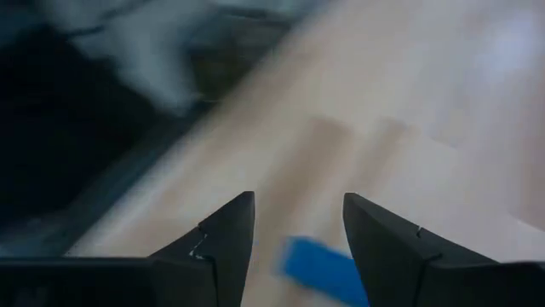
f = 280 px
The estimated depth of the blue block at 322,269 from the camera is 5.4 inches.
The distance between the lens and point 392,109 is 7.7 inches.
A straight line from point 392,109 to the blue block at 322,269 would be 4.8 inches long.
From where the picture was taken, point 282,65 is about 8.5 inches away.
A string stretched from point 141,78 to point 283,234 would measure 6.0 inches.
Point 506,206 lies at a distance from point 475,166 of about 1.1 inches.
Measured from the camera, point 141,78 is 7.9 inches away.
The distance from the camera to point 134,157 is 6.6 inches.
